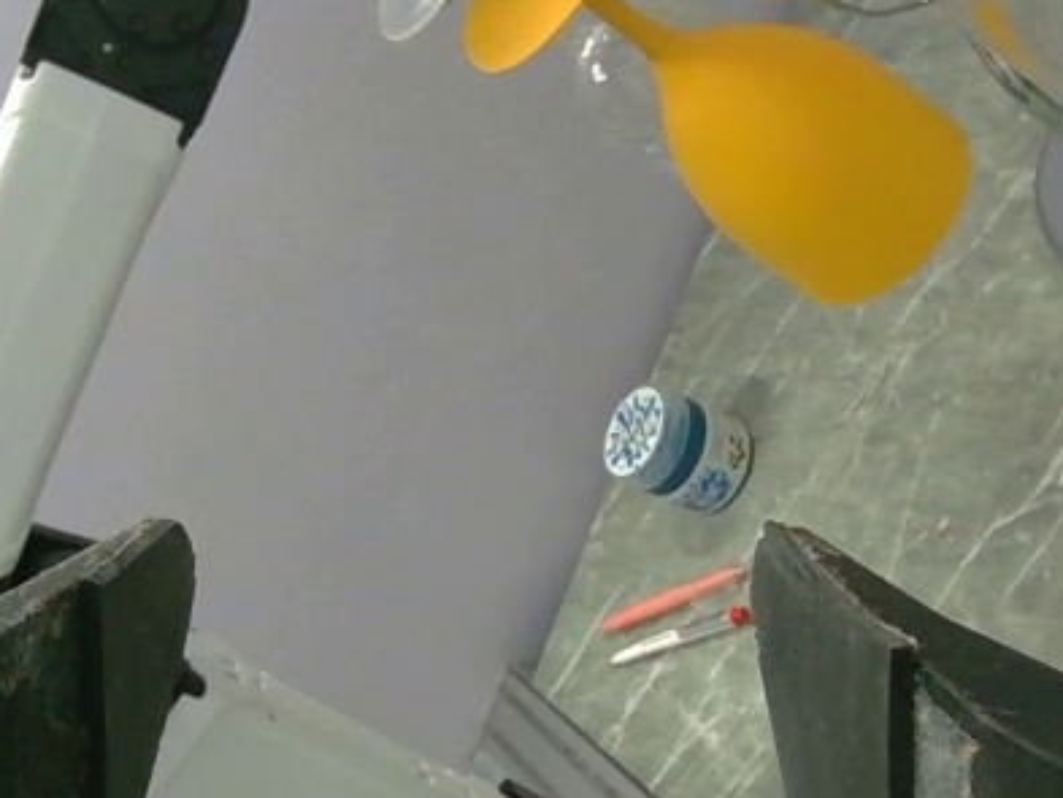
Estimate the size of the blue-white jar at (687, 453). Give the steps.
Actual size ≈ 9.0 cm
Opposite edges: (612, 418), (744, 480)
Size in the image = √((744 - 612)² + (480 - 418)²) = 146 px
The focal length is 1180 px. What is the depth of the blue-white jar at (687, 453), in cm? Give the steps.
Distance from the camera = focal length × actual size / size in the image = 1180 × 9.0 / 146 = 72.7 cm
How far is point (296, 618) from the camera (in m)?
0.815
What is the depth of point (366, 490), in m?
0.818
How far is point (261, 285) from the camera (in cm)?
76.8
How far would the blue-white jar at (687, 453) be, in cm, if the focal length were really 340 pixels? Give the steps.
Distance from the camera = focal length × actual size / size in the image = 340 × 9.0 / 146 = 21.0 cm
